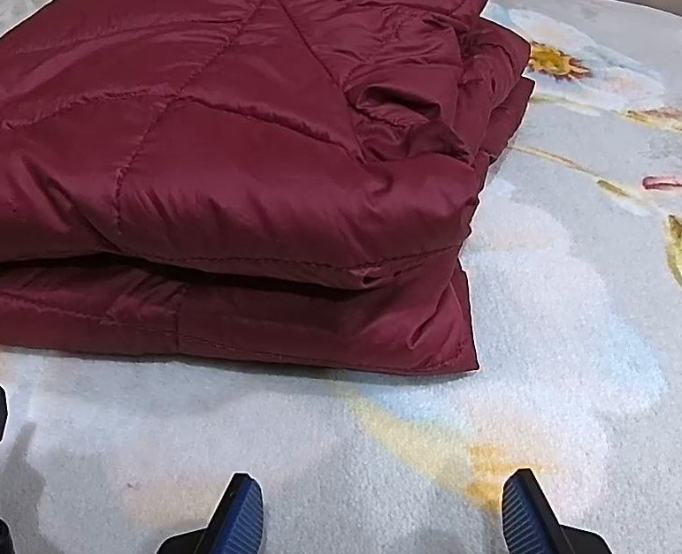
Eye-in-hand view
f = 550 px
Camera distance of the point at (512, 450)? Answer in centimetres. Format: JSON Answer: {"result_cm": 14}
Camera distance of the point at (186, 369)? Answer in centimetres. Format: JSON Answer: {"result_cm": 16}
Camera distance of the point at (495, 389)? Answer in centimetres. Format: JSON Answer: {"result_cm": 16}
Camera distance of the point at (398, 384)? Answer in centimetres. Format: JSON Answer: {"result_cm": 16}
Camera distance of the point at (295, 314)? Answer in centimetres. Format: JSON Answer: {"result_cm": 15}
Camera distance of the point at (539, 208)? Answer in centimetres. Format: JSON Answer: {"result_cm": 23}
